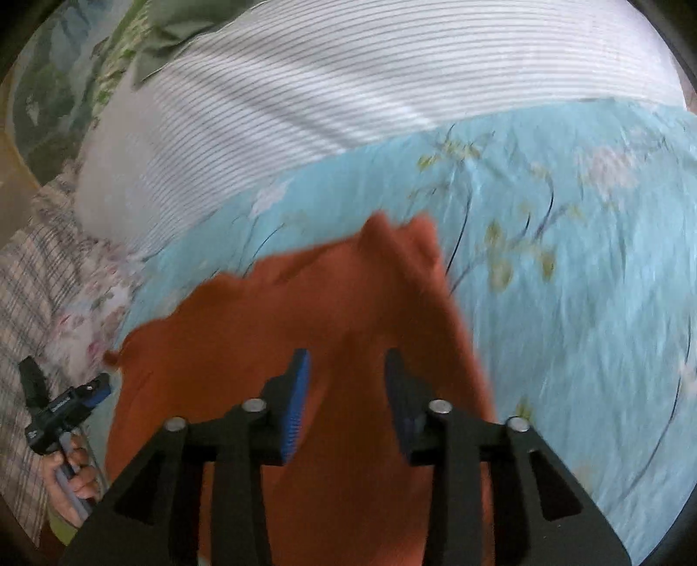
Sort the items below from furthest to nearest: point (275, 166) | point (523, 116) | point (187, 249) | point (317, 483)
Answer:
point (187, 249) → point (275, 166) → point (523, 116) → point (317, 483)

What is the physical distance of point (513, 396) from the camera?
0.351 ft

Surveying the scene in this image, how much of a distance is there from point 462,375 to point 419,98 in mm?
305

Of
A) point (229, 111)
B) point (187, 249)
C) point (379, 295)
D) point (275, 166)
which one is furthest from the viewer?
point (187, 249)

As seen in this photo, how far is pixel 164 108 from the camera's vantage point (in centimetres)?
26.8

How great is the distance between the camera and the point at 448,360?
13.5 centimetres

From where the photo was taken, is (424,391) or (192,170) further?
(192,170)

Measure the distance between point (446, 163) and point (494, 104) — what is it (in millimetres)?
140

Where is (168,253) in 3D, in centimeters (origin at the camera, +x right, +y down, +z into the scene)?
(-37.7, -7.2, 48.1)

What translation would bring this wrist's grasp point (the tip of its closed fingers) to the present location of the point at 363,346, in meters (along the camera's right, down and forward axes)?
(0.010, -0.001, 0.027)

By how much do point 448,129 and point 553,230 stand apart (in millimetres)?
187

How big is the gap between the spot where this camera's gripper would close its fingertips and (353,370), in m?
0.025

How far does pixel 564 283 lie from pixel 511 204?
0.229 ft

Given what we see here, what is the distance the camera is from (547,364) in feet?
0.340

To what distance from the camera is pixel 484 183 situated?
0.593 ft

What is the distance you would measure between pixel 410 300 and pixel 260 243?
0.220 metres

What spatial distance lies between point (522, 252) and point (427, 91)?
24.0 cm

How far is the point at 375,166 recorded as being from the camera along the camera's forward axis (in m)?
0.276

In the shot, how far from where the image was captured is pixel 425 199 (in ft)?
0.682

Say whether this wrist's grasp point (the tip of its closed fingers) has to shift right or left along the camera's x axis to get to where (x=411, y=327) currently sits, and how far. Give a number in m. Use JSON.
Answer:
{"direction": "right", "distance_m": 0.038}

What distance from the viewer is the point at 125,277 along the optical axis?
53.2cm

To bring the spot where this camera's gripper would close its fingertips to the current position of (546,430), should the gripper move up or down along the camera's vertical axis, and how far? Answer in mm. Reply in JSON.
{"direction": "down", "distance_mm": 31}

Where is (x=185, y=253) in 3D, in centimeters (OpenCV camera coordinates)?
(-28.8, -6.1, 42.3)

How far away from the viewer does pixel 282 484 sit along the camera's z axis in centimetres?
12.8

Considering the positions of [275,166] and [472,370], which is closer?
[472,370]

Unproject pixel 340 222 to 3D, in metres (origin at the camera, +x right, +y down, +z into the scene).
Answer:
(-0.005, -0.064, 0.261)

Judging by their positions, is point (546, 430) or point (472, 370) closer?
point (546, 430)
